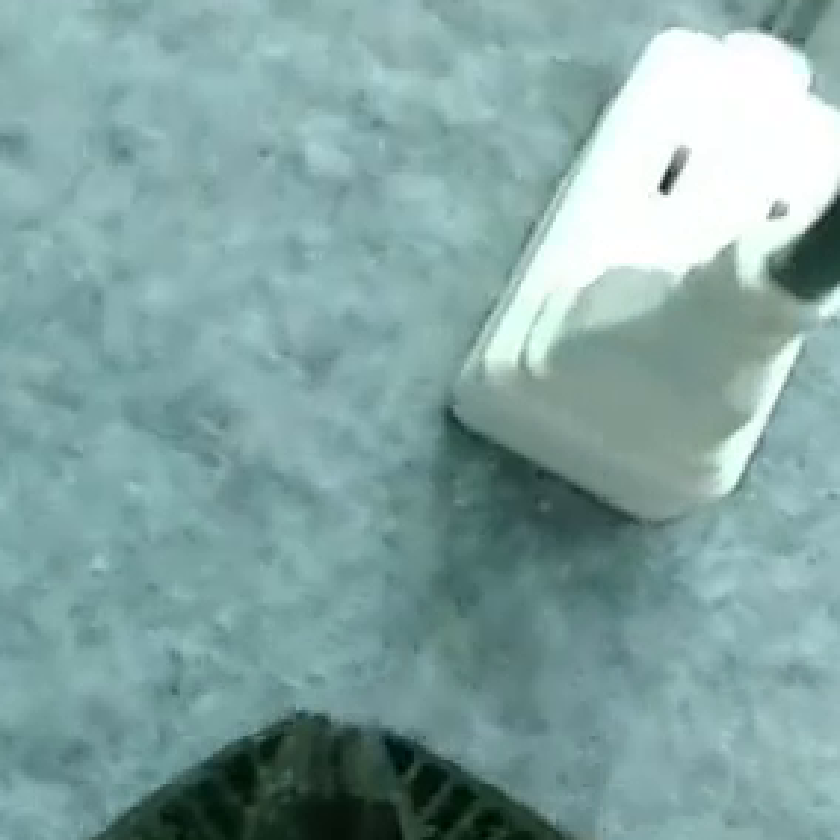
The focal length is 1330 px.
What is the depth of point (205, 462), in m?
0.148
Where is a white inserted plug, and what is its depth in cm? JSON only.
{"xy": [634, 353], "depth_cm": 13.0}
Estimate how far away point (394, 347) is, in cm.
15.5
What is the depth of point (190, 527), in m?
0.146
